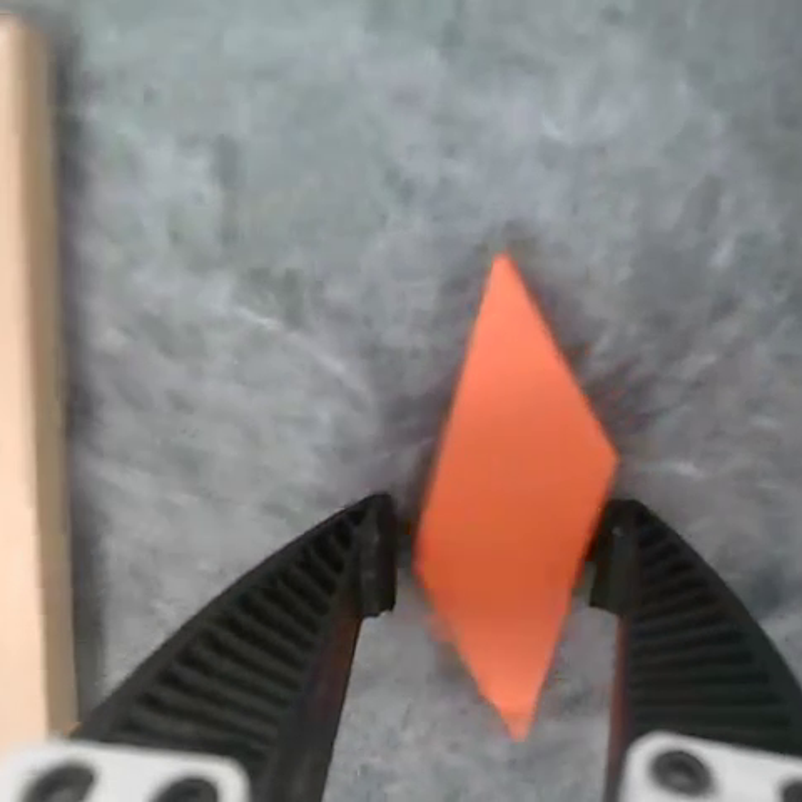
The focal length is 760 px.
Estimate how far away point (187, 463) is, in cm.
12.2
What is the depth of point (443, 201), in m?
0.114
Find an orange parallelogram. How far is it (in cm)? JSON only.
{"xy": [513, 485], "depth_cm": 11.3}
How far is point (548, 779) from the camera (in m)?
0.134
